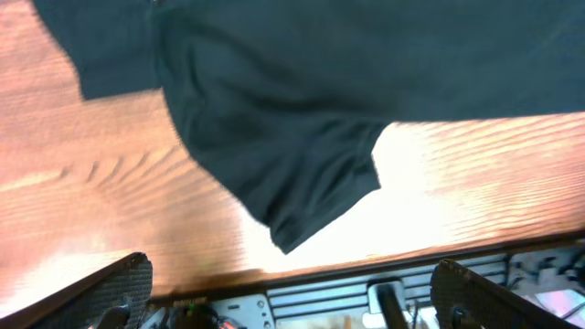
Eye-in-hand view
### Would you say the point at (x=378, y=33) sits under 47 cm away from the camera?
yes

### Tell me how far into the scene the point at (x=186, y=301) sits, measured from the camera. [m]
That's 0.374 m.

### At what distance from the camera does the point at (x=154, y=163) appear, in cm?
33.2 cm.

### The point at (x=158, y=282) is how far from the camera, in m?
0.401 m from the camera.

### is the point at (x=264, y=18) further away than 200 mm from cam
yes

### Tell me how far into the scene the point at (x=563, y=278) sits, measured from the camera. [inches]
About 13.9 in.

